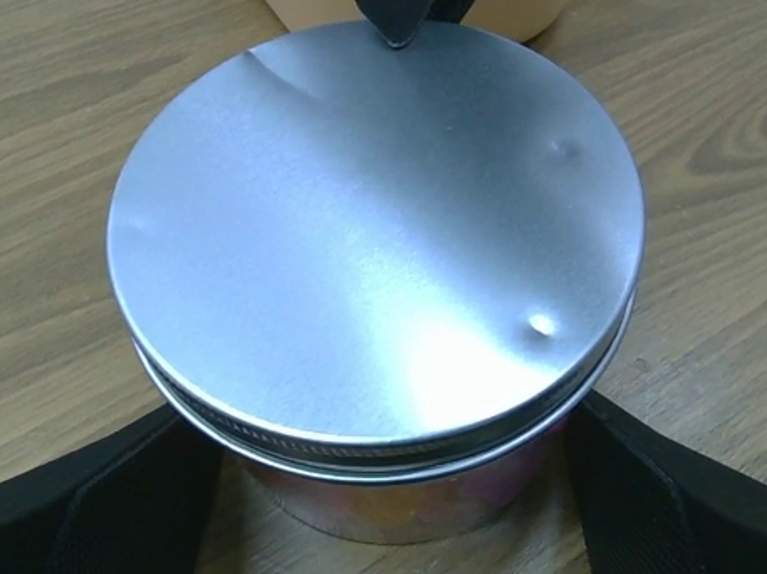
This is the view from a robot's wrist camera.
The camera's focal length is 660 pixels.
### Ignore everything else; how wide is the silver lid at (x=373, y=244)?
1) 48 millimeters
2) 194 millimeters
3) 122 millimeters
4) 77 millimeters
4) 77 millimeters

